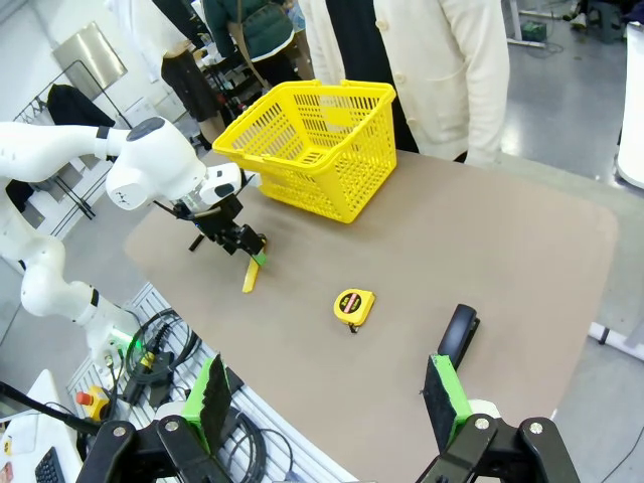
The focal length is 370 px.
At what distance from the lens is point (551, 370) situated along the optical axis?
40.4cm

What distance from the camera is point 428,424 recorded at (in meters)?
0.454

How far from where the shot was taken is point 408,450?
44.7 centimetres

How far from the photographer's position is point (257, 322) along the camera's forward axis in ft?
2.399

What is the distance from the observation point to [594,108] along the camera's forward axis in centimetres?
164.7

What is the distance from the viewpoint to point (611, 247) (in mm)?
437

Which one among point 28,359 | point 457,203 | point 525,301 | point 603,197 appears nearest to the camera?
point 525,301

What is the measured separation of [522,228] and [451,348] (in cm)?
25.4

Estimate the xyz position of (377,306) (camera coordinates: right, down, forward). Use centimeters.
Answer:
(10.6, 9.0, 61.2)

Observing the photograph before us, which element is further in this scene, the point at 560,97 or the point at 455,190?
the point at 560,97

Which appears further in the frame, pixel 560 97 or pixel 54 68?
pixel 54 68

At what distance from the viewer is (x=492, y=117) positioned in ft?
2.004

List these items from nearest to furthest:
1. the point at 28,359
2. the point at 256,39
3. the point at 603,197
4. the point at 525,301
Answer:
the point at 525,301 < the point at 603,197 < the point at 256,39 < the point at 28,359

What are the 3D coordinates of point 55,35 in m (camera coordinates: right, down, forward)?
(-2.770, -2.325, 2.685)

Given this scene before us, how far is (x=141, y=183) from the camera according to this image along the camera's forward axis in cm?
49.5

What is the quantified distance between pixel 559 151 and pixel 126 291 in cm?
290.4

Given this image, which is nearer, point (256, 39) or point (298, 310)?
point (298, 310)

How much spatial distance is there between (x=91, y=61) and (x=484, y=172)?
163.38 inches

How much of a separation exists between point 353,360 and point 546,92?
2333 millimetres

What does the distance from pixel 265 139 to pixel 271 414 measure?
60.8cm

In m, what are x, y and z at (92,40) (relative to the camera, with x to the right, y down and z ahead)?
(-2.425, -2.311, 2.979)

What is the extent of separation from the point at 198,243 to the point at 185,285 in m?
0.128

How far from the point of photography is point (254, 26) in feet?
5.552
